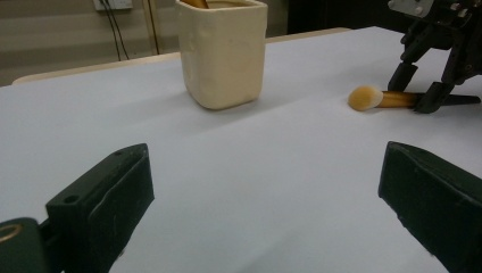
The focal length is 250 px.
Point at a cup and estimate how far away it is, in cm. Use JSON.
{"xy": [223, 30], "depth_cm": 23.4}
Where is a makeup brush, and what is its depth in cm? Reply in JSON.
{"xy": [367, 98], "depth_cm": 28.7}
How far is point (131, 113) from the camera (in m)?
0.285
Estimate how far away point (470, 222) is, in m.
0.061
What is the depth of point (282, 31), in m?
1.893
